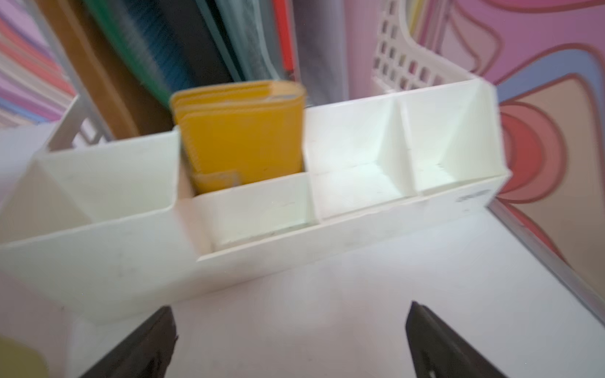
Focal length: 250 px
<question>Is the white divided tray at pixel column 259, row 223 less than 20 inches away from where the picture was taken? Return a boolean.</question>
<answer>True</answer>
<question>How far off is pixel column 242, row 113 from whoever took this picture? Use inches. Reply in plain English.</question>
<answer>From the viewpoint of this photo, pixel column 242, row 113 is 5.2 inches away.</answer>
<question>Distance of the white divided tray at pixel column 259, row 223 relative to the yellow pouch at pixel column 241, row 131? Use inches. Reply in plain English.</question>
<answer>Straight-line distance, the yellow pouch at pixel column 241, row 131 to the white divided tray at pixel column 259, row 223: 2.9 inches.</answer>
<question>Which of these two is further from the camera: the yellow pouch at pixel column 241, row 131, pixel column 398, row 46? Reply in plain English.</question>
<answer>Comparing pixel column 398, row 46 and the yellow pouch at pixel column 241, row 131, the more distant object is pixel column 398, row 46.</answer>
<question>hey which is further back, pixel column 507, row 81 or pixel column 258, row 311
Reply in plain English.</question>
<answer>From the camera's viewpoint, the farther of pixel column 507, row 81 and pixel column 258, row 311 is pixel column 507, row 81.</answer>
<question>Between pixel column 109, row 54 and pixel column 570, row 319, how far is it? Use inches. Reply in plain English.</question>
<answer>Between pixel column 570, row 319 and pixel column 109, row 54, the distance is 12.8 inches.</answer>
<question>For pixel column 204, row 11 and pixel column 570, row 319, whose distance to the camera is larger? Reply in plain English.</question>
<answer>Between pixel column 204, row 11 and pixel column 570, row 319, the greater distance from the camera belongs to pixel column 570, row 319.</answer>
